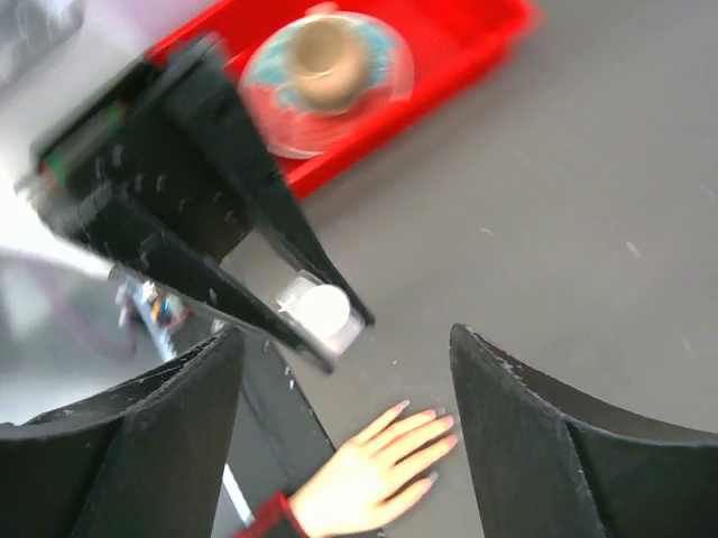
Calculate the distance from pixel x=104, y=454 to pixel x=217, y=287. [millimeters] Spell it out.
Ninety-eight millimetres.
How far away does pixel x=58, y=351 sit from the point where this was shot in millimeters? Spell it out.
Five hundred seventy-four millimetres.
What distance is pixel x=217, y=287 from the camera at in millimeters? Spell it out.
One hundred sixty-one millimetres.
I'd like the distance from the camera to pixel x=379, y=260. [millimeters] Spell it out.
Five hundred thirty-four millimetres.
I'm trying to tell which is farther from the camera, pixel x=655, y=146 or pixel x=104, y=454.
Pixel x=655, y=146.
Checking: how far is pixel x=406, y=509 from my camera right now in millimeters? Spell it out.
Four hundred forty-four millimetres.
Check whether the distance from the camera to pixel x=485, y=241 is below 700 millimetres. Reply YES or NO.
YES.
